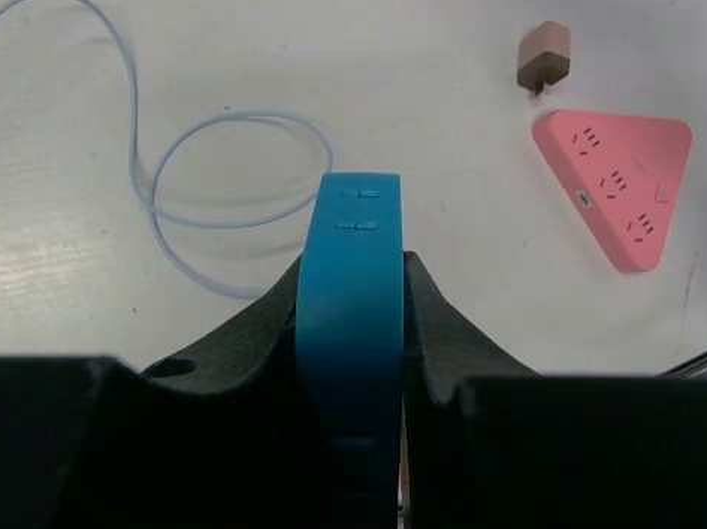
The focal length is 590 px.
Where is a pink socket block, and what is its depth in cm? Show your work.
Location: (619, 165)
Endpoints: (601, 245), (613, 115)
Size in pixels = √((613 - 601)² + (245 - 115)²) = 131 px
Actual size ≈ 10.8 cm
Distance = focal length × actual size / size in pixels = 590 × 10.8 / 131 = 48.6 cm
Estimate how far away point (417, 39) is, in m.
0.470
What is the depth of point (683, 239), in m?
0.536
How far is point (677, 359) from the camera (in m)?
0.501
